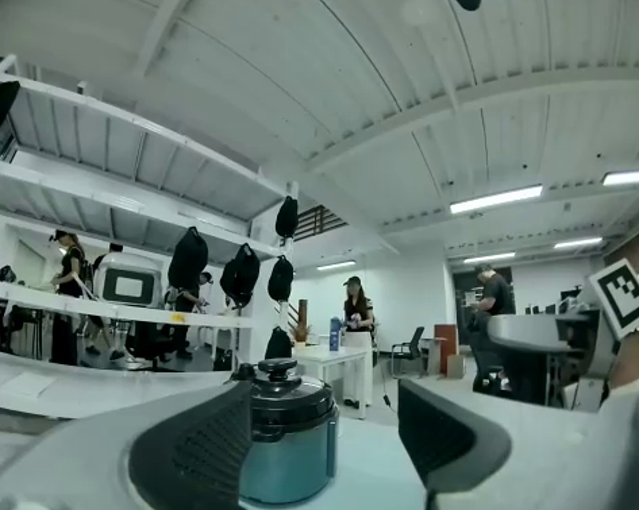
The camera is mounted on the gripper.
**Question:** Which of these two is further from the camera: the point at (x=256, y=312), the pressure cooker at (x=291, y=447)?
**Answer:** point at (x=256, y=312)

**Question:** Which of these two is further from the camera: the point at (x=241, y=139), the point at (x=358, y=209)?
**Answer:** point at (x=358, y=209)

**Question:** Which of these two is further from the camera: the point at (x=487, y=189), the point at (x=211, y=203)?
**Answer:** point at (x=487, y=189)

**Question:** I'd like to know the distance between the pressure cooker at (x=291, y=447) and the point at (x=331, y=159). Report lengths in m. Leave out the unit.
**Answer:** 2.39

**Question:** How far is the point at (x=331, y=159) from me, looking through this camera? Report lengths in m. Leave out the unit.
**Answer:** 2.19

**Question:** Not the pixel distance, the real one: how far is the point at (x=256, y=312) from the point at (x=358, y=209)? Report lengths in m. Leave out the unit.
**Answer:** 2.47

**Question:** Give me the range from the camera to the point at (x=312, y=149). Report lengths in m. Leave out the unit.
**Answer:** 2.31

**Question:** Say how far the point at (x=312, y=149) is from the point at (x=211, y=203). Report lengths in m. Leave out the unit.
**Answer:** 1.38

